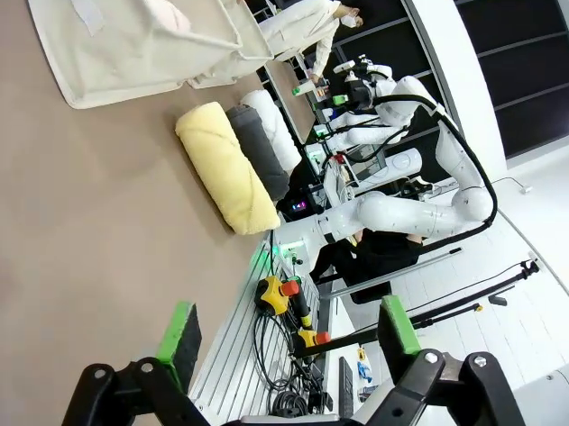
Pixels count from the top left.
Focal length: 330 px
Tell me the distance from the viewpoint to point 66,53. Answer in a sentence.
The camera sees point 66,53 at a depth of 262 mm.
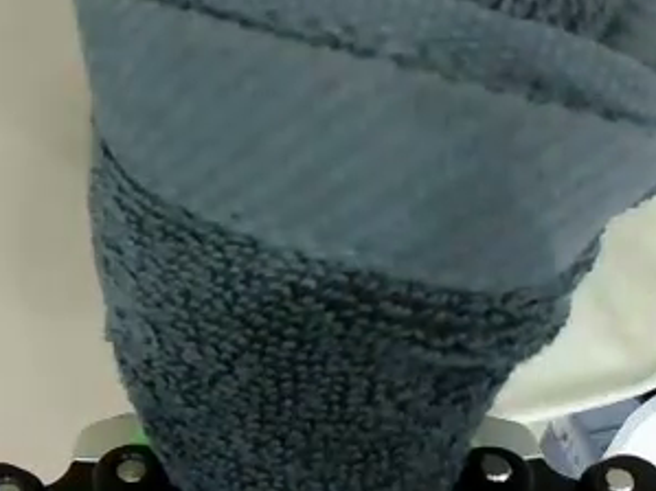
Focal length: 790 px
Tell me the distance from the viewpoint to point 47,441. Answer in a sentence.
The camera sees point 47,441 at a depth of 458 mm.
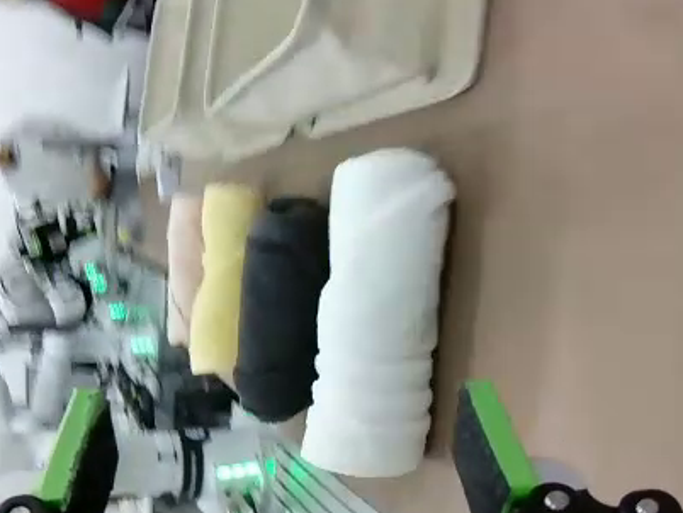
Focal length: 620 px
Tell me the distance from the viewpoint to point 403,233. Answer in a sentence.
The camera sees point 403,233 at a depth of 376 mm.
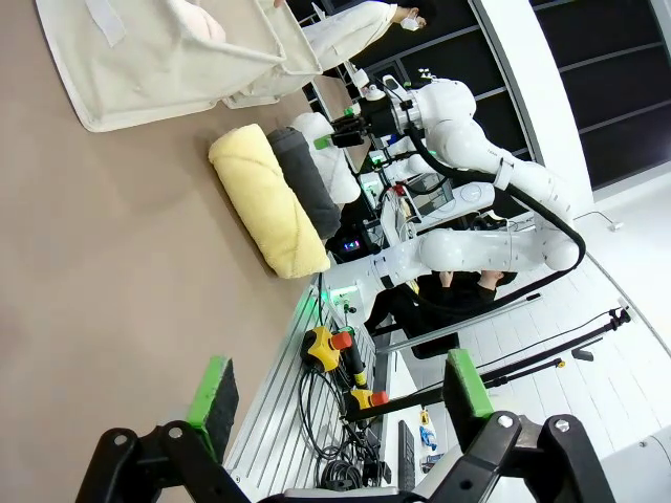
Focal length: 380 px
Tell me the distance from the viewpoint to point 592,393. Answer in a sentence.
The camera sees point 592,393 at a depth of 2143 mm.
